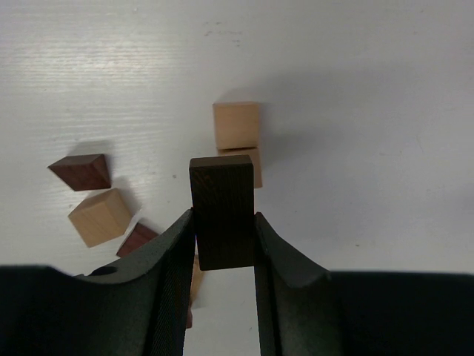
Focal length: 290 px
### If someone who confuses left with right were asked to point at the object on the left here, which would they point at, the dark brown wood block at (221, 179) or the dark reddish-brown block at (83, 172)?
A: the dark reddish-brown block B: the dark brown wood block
B

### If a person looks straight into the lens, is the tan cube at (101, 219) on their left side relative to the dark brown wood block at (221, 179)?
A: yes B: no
B

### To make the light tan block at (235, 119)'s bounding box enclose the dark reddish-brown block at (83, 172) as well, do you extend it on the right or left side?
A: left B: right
A

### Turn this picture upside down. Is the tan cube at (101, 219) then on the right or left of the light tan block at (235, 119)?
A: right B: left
A

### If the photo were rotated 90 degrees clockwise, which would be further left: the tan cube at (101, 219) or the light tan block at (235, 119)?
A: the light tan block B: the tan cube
B

